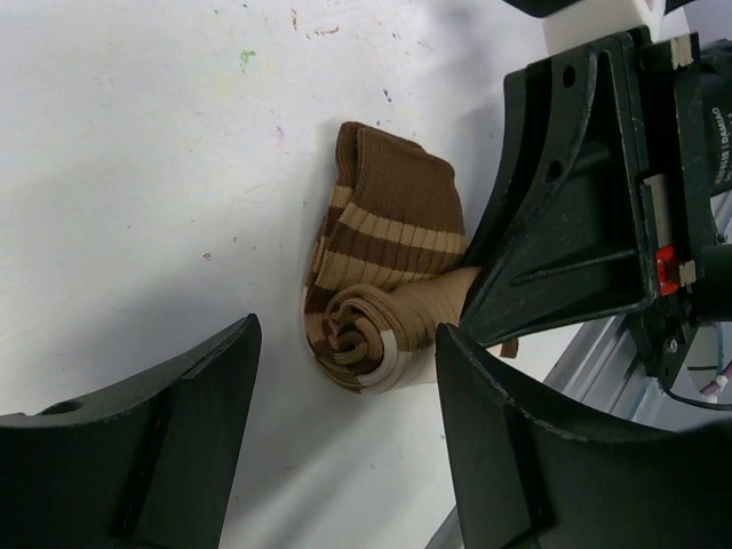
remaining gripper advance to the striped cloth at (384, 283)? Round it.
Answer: around 3 centimetres
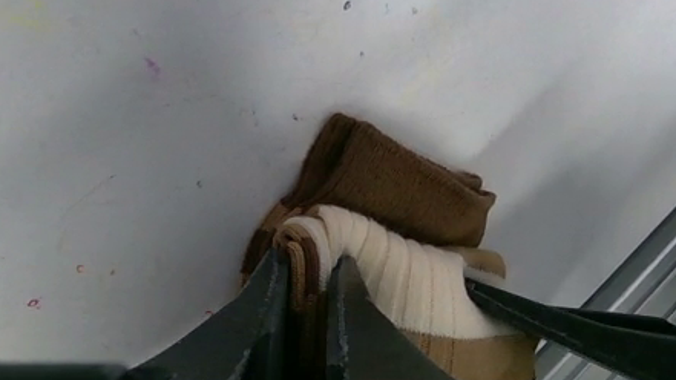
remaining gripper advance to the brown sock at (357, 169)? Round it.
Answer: around 3 centimetres
